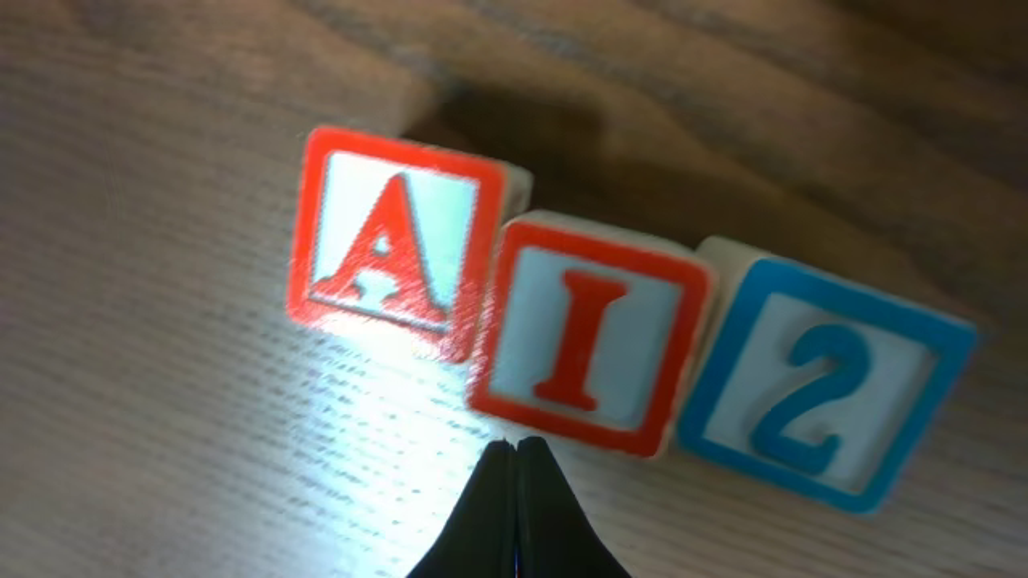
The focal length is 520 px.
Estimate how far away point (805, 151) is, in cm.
9.2
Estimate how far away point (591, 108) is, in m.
0.096
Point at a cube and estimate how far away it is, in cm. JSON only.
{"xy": [832, 363], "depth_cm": 6.8}
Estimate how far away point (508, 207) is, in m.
0.073
